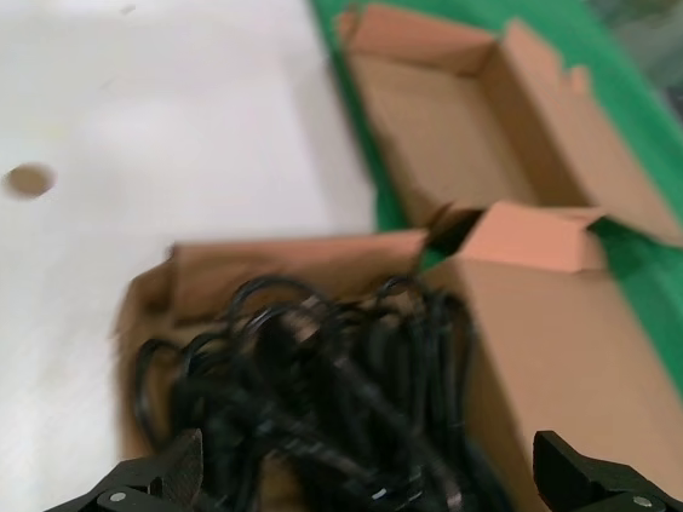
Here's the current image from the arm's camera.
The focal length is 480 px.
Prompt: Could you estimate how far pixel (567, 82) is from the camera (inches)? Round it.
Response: 26 in

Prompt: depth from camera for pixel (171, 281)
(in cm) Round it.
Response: 26 cm

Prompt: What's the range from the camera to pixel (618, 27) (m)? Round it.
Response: 3.23 m

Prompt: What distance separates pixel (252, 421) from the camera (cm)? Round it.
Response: 25 cm

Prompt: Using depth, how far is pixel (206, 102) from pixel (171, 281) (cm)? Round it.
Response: 20 cm

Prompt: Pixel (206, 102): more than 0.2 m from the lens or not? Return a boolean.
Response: true

